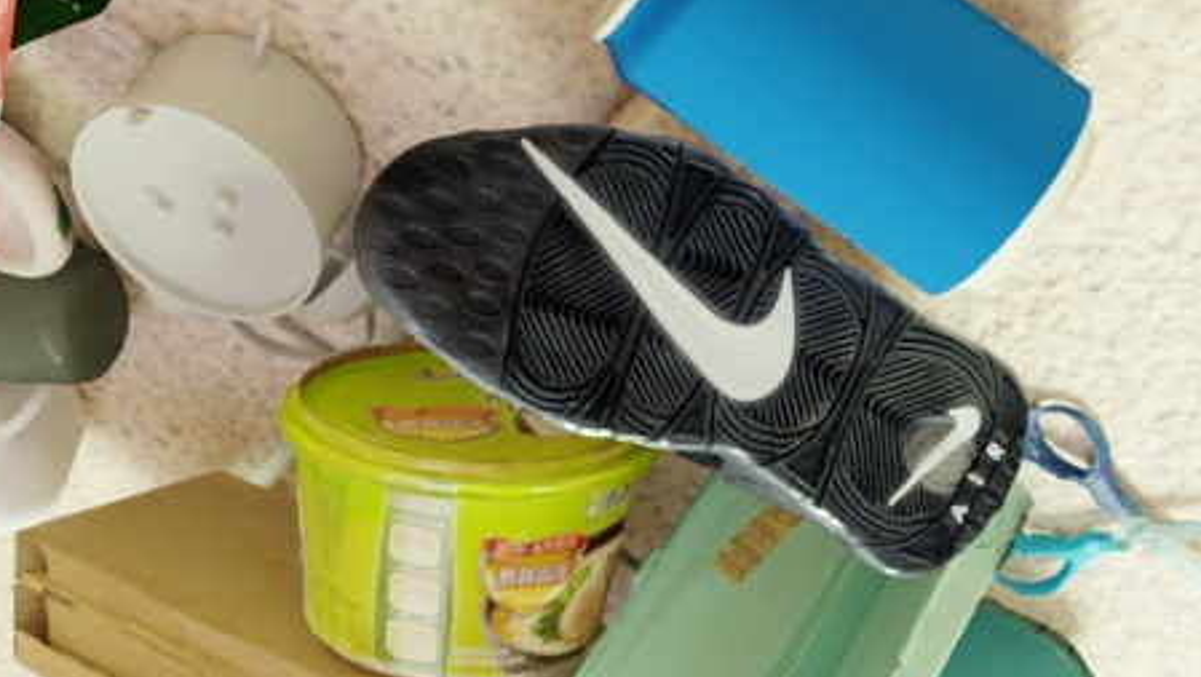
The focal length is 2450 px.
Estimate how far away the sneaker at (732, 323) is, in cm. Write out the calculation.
Opposite edges: (379, 174), (1021, 463)
Real size parallel to the image plane: about 24.5 cm
Size in pixels = sqrt((1021 - 379)^2 + (463 - 174)^2) = 704 px
Distance = focal length * real size / size in pixels = 2450 * 24.5 / 704 = 85.3 cm
